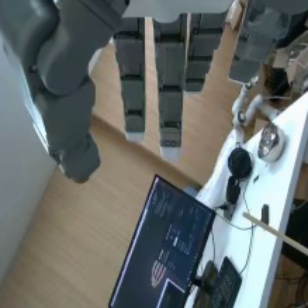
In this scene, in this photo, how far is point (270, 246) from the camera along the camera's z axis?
0.561 metres

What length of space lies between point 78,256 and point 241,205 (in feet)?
7.480

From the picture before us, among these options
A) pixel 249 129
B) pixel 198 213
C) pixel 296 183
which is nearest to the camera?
pixel 296 183

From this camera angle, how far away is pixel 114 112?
2.599 m

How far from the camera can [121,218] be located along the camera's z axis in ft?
8.379

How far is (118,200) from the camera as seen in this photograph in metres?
2.592

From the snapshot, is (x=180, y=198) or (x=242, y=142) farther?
(x=242, y=142)

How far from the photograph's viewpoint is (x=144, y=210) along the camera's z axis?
0.969m

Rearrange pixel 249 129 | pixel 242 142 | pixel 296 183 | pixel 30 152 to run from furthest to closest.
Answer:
pixel 249 129 → pixel 30 152 → pixel 242 142 → pixel 296 183

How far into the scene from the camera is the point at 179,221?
92.6 centimetres

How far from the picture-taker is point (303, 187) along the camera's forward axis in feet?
5.209

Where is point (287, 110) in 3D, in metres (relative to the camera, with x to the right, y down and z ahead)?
(0.527, -0.130, 0.749)

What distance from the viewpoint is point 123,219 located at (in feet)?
8.369

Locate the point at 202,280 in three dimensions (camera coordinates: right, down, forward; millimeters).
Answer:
(233, 465, 934)

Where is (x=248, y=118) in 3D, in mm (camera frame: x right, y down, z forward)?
(1202, -339, 2437)

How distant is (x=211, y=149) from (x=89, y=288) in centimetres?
206.4

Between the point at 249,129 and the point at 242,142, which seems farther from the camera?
the point at 249,129

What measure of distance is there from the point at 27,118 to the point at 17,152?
31.6 centimetres

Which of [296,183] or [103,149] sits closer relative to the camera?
[296,183]

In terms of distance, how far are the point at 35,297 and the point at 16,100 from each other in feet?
6.058

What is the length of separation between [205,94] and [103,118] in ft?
4.934

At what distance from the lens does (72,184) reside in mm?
2643

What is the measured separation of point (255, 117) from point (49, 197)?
2943 millimetres
